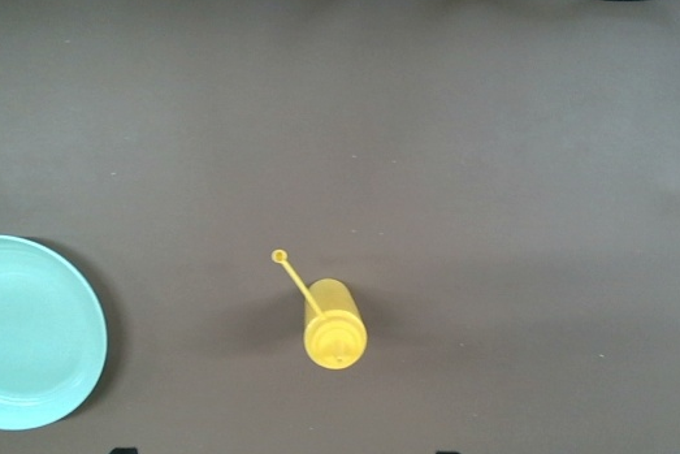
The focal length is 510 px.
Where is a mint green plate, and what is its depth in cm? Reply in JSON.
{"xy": [7, 334], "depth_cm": 51.3}
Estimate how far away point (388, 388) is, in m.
0.54
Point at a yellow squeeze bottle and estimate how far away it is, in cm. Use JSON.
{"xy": [334, 328], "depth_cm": 37.7}
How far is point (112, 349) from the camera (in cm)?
52.4
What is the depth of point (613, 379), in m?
0.55
